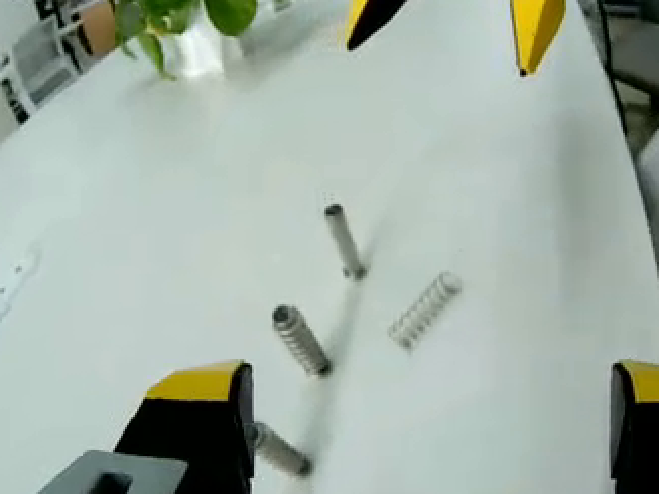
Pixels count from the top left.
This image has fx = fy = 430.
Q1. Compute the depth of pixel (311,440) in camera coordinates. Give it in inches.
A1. Approx. 8.6in.

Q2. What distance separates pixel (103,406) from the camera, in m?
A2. Approx. 0.263m.

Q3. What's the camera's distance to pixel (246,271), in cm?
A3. Approx. 31.7cm.

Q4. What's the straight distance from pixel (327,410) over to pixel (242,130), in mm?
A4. Approx. 340mm.

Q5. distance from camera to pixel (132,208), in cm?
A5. Approx. 41.8cm.

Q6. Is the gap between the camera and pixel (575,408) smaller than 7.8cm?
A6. No.

